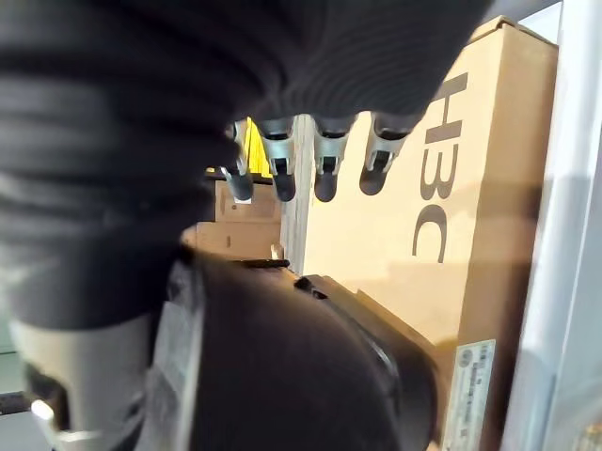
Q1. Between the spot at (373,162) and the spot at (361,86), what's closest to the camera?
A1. the spot at (361,86)

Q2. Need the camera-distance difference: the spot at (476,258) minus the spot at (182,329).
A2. 7.8 inches

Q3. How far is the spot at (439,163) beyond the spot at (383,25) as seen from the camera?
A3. 8.9 inches

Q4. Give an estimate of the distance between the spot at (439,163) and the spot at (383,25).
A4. 10.3 inches

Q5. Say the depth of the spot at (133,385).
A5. 2.8 inches

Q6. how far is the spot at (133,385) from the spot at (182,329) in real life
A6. 1.0 inches

